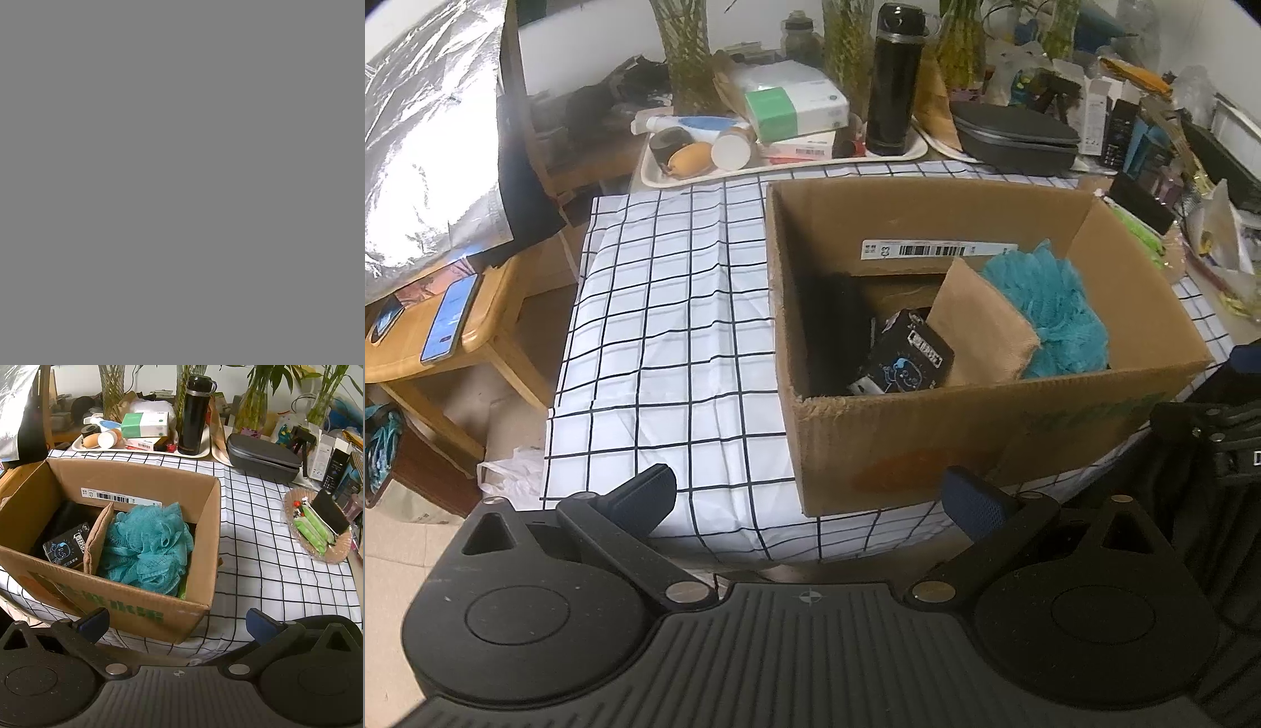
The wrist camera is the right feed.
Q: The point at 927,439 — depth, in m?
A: 0.176 m.
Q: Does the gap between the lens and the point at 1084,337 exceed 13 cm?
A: Yep.
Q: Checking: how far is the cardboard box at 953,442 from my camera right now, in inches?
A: 7.2 in.
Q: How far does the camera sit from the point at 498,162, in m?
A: 0.398 m.
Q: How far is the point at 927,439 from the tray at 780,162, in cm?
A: 49.2 cm.
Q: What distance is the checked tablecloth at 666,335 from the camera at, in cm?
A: 37.9 cm.
